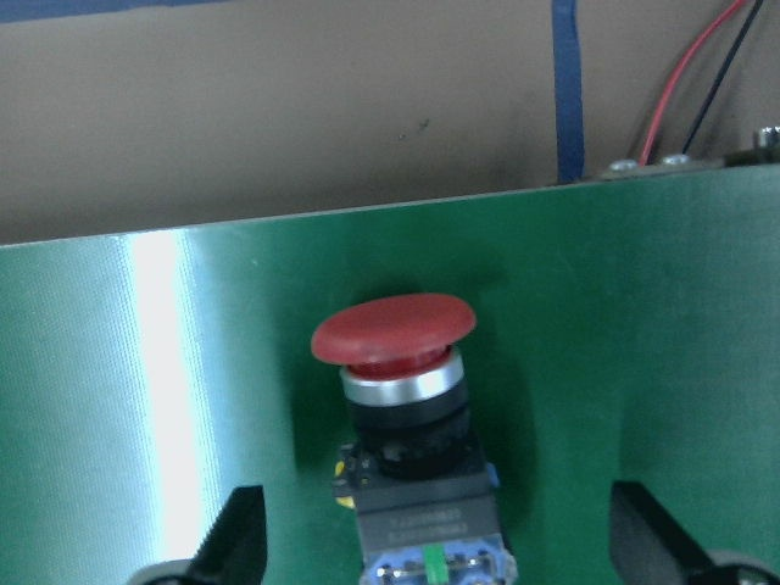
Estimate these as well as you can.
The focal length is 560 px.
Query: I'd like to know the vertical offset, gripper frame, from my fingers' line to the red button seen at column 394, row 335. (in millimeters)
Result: 51 mm up
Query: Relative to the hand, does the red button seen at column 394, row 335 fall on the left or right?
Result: Left
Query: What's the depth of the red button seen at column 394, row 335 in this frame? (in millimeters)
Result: Roughly 133 mm
